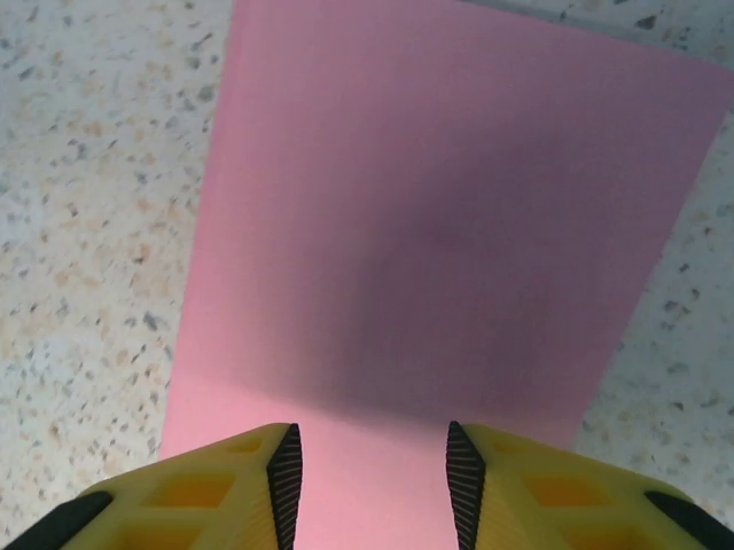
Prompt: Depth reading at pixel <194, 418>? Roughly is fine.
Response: 0.12 m

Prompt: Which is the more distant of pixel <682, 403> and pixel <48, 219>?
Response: pixel <48, 219>

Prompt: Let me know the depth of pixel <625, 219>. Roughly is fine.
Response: 0.09 m

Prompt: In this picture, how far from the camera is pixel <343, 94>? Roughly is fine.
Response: 0.09 m

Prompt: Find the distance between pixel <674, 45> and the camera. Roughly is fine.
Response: 0.08 m

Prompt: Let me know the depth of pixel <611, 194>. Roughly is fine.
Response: 0.09 m

